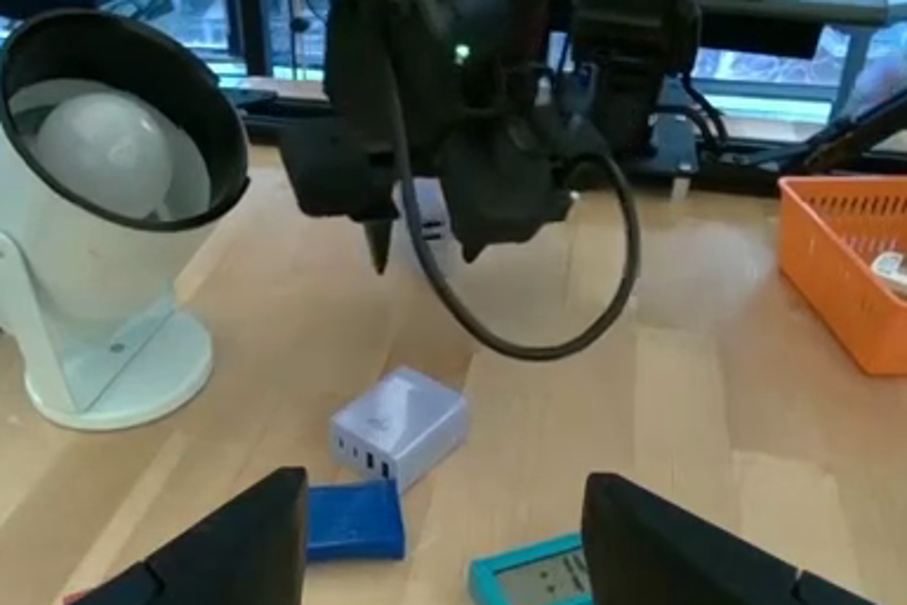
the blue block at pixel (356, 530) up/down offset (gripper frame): down by 0.122 m
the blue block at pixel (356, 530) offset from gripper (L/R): left by 0.017 m
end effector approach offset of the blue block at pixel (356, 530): 0.189 m
